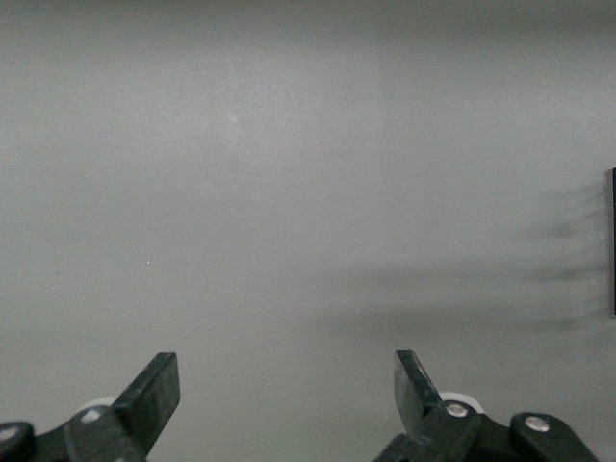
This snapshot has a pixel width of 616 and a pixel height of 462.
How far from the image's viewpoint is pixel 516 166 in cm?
53.5

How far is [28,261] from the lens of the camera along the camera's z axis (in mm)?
576

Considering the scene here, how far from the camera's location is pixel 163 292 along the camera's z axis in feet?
1.895

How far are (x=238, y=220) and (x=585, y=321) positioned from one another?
0.551 meters

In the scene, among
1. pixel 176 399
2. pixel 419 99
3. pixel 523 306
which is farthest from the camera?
pixel 523 306

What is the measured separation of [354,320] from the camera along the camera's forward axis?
0.575 m

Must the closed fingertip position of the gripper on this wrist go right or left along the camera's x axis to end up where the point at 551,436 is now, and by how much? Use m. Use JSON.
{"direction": "right", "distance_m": 0.070}

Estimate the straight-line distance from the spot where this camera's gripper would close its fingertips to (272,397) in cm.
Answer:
48.0

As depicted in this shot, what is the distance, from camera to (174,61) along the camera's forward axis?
526 mm

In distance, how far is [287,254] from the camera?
563 millimetres

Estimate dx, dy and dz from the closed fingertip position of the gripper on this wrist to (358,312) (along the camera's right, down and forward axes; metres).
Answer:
(0.083, 0.056, 0.409)

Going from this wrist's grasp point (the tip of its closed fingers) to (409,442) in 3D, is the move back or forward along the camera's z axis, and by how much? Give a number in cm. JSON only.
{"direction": "back", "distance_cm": 7.9}

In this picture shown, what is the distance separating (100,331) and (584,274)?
0.753 metres

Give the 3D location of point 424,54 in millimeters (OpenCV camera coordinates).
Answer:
(159, -252, 516)

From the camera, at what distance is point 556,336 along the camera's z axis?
57.0 cm

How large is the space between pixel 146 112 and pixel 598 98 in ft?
2.101

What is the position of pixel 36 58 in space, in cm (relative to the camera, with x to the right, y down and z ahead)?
(-39.4, -25.3, 53.0)

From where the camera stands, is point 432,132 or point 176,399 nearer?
point 176,399

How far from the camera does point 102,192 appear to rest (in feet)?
1.827

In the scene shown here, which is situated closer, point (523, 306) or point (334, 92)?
point (334, 92)

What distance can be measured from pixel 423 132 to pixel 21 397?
766 mm

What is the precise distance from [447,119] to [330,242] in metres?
0.241

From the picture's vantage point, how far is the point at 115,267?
0.573 metres

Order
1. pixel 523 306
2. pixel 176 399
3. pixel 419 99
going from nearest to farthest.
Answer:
pixel 176 399 → pixel 419 99 → pixel 523 306

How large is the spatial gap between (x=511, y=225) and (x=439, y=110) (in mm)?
200

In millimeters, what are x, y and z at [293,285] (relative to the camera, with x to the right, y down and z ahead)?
(-27, 77, 570)

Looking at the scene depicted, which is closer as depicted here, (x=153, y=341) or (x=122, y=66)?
(x=122, y=66)
